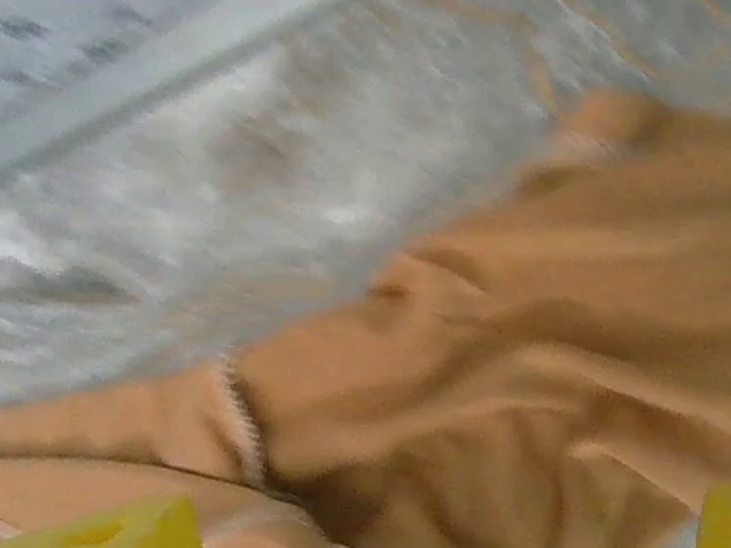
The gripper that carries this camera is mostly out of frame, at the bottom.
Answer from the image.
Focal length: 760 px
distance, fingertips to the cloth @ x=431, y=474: 9 cm
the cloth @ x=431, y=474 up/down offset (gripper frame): 5 cm down
